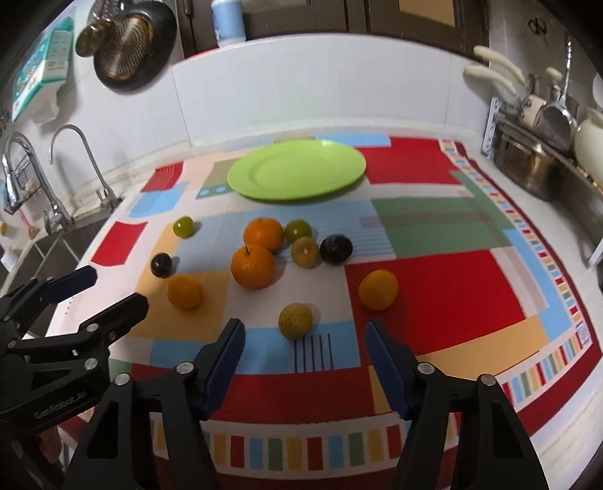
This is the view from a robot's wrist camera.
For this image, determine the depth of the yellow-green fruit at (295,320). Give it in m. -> ~0.161 metres.
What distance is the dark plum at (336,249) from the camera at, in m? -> ~0.204 metres.
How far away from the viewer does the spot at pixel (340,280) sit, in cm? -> ~20.7 centimetres.
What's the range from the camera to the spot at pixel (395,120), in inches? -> ~15.9 inches.
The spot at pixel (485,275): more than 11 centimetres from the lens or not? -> Yes.
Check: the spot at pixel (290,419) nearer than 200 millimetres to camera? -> Yes.
